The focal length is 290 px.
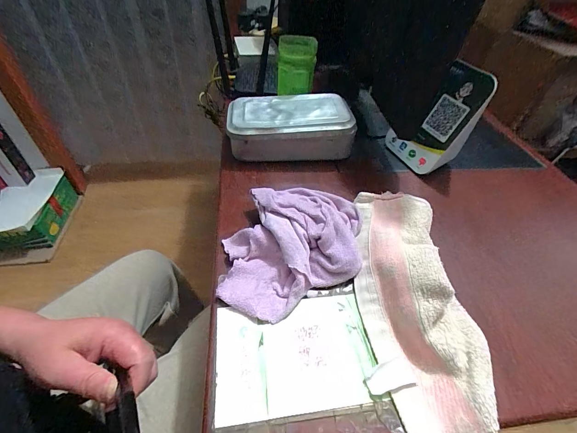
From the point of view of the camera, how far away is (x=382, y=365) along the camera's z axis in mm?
260

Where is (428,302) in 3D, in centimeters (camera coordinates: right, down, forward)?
(13.0, 8.0, 27.0)

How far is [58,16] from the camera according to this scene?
2.944ft

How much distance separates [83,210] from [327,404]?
1382 millimetres

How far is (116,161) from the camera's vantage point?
131.4 cm

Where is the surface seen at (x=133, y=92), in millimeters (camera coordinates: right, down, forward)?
(-579, -466, 1087)

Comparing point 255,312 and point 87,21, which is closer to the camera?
point 255,312

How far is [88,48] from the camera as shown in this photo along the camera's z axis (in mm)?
979

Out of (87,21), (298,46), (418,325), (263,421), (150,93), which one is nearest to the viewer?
(263,421)

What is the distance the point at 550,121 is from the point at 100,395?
49.88 inches

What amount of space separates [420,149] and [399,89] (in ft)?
0.616

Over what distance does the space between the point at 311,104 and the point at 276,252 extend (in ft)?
0.889

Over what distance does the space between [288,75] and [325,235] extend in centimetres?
32.8

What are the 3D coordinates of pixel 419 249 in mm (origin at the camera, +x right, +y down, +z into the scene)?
(138, 35, 306)

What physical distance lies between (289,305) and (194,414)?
24.2 centimetres

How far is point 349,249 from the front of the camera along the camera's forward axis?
0.322m

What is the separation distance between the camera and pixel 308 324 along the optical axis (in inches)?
11.43

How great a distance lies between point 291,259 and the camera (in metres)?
0.309

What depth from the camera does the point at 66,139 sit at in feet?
3.895

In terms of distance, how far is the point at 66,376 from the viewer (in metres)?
0.238

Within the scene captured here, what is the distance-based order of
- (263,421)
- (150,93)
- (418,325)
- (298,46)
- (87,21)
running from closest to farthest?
(263,421)
(418,325)
(298,46)
(87,21)
(150,93)

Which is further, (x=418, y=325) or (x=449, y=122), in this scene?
(x=449, y=122)
